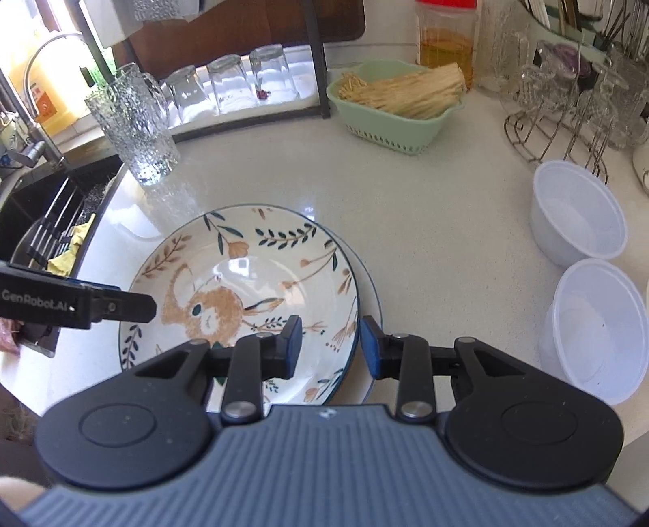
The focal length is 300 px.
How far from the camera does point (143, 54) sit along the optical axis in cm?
33.3

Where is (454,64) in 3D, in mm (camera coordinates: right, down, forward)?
(132, -192, 249)

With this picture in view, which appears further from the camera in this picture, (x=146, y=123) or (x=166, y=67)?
(x=166, y=67)

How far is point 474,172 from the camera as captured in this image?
29.1 cm

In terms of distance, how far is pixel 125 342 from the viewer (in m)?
0.179

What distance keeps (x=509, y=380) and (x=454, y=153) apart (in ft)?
1.000

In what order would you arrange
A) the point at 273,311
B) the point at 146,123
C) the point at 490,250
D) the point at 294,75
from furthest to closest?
the point at 294,75 > the point at 146,123 > the point at 490,250 > the point at 273,311

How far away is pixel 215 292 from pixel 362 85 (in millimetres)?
280

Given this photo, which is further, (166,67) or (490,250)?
(166,67)

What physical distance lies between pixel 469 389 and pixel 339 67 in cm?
53.2

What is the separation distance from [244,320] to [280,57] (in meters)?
0.337

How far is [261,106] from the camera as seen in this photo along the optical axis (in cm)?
36.9

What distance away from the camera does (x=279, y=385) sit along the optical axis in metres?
0.184

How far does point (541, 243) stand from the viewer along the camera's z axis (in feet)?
0.741

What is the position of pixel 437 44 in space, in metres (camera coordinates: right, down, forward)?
(0.154, -0.289, 0.330)

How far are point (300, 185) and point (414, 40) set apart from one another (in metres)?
0.348

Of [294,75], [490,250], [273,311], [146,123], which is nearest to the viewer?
[273,311]

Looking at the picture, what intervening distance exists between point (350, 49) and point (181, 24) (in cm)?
28.2

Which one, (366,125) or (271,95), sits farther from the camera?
(271,95)

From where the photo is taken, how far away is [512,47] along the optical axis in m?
0.284

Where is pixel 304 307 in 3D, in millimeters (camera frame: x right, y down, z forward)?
(-16, 40, 202)

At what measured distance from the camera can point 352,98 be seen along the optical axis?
0.305 m

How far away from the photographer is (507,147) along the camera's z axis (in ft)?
1.017
